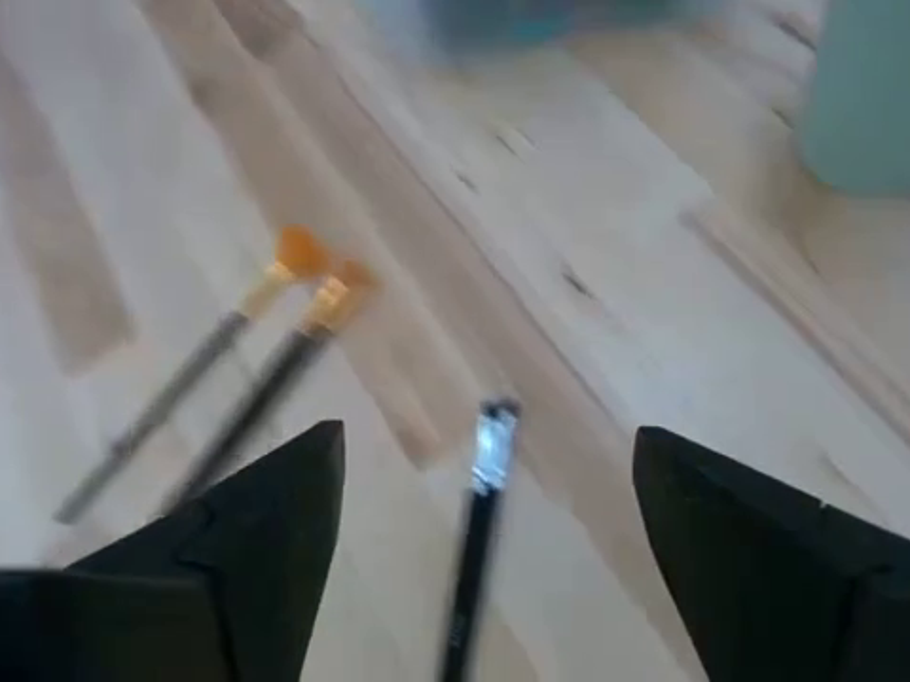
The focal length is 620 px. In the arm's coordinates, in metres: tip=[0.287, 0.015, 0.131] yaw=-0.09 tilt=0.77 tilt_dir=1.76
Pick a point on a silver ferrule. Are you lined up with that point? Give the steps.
Silver ferrule: pixel (482, 484)
Spot straight below the gripper: (558, 524)
Error right in the image: about -0.030 m
Error up in the image: about 0.016 m
Image right, in the arm's axes = (cos(yaw), sin(yaw)) = (cos(-0.09), sin(-0.09)) = (0.996, -0.090)
Image up, in the arm's axes = (-sin(yaw), cos(yaw)) = (0.090, 0.996)
Move = error right * image right + error up * image up = -0.030 * (0.996, -0.090) + 0.016 * (0.090, 0.996) = (-0.028, 0.019) m
New position = tip + move = (0.287, 0.015) + (-0.028, 0.019) = (0.259, 0.034) m
Distance to move = sqrt((-0.028)^2 + 0.019^2) = 0.034 m
Lined up (within 0.02 m)? 0.034 >= 0.02, so no
